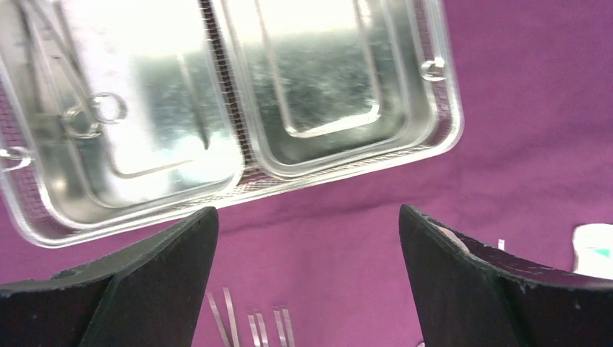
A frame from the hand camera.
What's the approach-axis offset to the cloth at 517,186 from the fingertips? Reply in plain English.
4.6 in in the pointing direction.
